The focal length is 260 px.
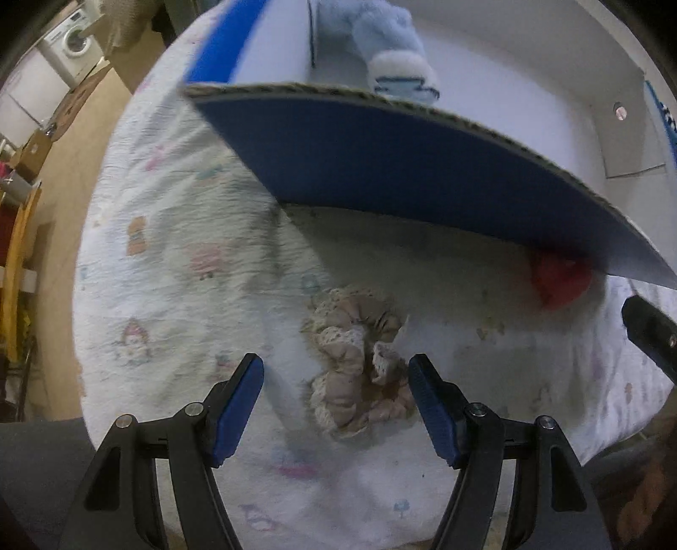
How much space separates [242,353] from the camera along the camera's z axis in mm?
128

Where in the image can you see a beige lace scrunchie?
(358, 363)

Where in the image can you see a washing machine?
[73, 38]

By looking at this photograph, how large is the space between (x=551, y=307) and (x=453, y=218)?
10.9 centimetres

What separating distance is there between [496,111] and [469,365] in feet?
0.64

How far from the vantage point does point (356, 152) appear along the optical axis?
62mm

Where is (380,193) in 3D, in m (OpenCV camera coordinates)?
(0.018, -0.039, 0.101)

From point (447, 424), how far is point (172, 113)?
266mm

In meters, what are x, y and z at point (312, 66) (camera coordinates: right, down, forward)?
(-0.016, -0.157, 0.135)

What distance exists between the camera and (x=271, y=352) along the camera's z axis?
0.13 meters

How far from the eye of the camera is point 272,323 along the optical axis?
0.13 metres

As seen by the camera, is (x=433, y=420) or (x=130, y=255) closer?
(x=433, y=420)

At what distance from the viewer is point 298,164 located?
0.08 metres

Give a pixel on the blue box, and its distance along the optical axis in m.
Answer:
(405, 169), 0.068 m

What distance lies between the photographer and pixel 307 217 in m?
0.14

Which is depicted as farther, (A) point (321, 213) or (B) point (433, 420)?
(A) point (321, 213)

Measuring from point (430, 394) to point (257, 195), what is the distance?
0.13 meters

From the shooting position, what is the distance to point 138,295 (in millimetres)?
128

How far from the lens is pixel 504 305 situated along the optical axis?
0.14 meters

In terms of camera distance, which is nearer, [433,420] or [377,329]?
[433,420]

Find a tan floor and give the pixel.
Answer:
[63, 211]
